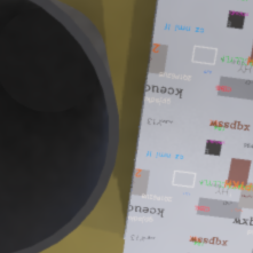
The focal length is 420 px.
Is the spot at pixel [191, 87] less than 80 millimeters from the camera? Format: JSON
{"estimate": false}
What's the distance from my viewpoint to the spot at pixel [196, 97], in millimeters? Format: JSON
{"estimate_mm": 206}
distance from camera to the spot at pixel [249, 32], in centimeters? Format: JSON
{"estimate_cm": 19.4}
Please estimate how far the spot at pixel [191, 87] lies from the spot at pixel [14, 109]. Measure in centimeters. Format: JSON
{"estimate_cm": 9.6}
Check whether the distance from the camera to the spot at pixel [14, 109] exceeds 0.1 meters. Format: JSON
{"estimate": true}
